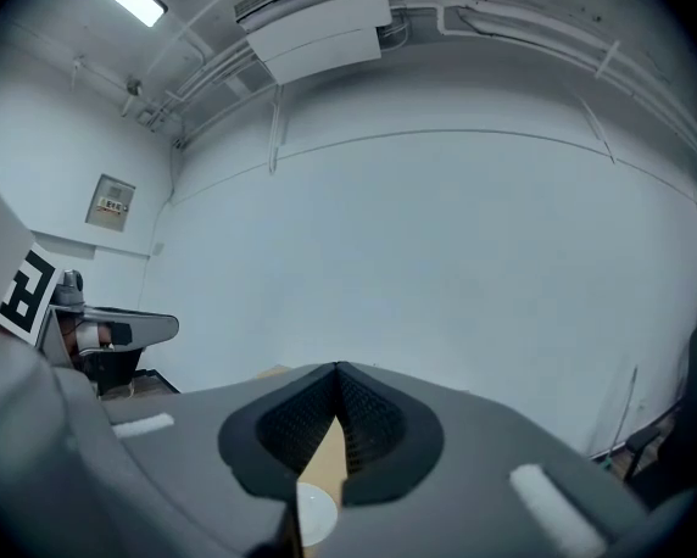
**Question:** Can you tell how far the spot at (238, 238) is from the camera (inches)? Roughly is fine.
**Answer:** 42 in or so.

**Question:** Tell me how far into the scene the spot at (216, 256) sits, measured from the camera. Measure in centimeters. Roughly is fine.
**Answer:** That's 110 cm.

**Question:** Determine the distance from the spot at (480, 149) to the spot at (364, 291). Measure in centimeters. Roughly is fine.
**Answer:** Just about 97 cm.

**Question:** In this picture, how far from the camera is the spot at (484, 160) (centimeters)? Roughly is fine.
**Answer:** Close to 72 cm.

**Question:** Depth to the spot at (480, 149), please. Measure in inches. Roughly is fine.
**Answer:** Depth: 29 in.

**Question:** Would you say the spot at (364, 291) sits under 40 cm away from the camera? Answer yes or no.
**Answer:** No.

